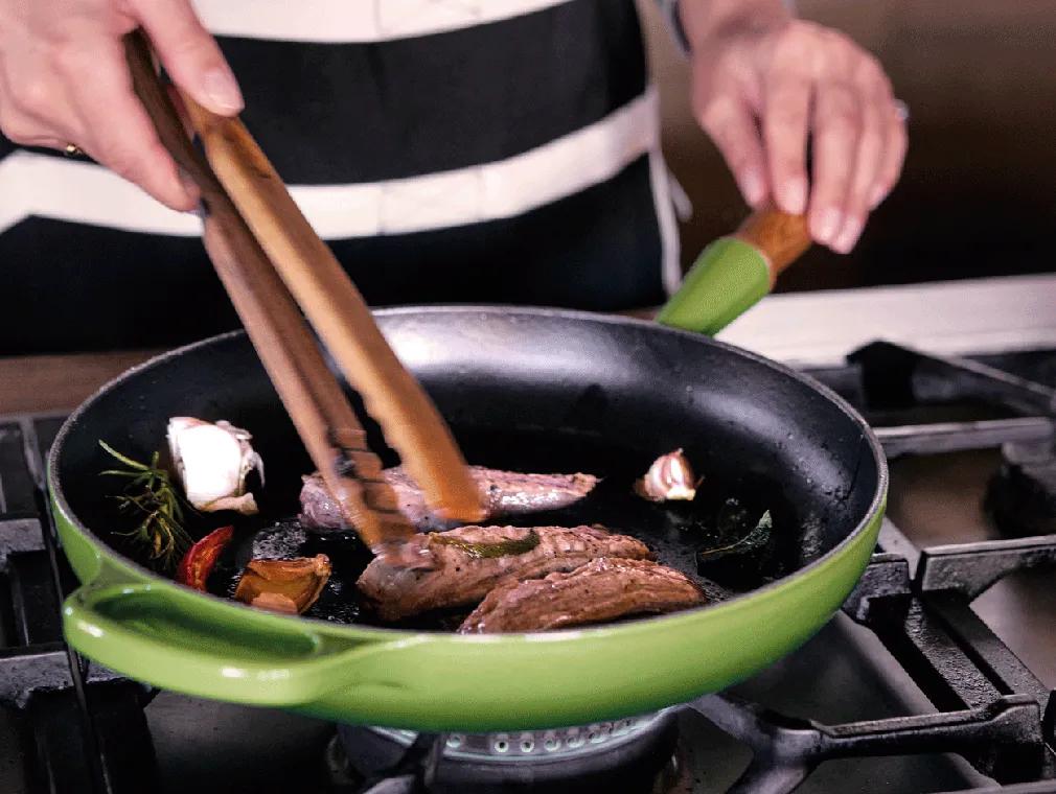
**To pick up the garlic clove at 213,464, how wide is it across, in cm?**
2.9 cm

**What's the z-distance of the rosemary sprig from the camera, in cm?**
62.7 cm

**How long does the garlic clove at 213,464 measure from end to end, in cm?**
4.2 cm

**What's the distance from my viewpoint to the seared meat fillet at 487,481, in cm?**
65.8 cm

**Please estimate the real-world length of the seared meat fillet at 487,481, taking its longest visible dimension. Report lengths in cm.**
10.6 cm

**how wide is the wooden tongs, more than 6 cm?**
no

**What is the longest measurement of the burner ring, in cm?**
9.1 cm

